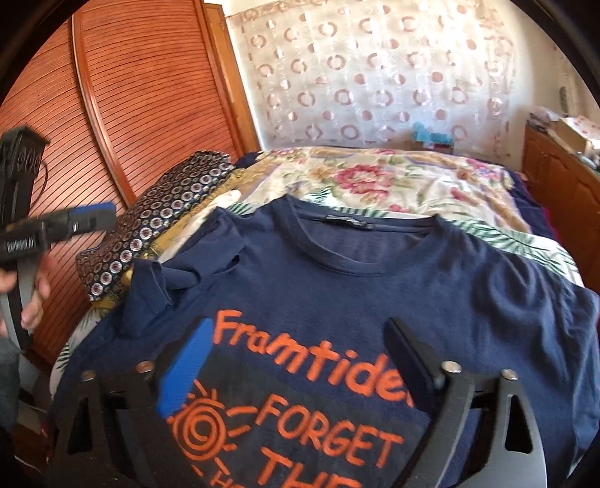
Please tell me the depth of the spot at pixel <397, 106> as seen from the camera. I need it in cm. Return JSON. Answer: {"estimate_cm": 143.1}
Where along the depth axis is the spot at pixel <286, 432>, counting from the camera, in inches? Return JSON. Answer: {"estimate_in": 4.7}
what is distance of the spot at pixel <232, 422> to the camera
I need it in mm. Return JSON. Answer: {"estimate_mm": 128}
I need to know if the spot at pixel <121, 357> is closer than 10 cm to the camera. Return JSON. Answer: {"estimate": false}
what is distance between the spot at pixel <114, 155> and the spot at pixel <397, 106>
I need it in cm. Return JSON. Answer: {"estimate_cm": 182.5}
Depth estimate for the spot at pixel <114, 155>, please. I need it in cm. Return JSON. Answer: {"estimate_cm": 58.1}
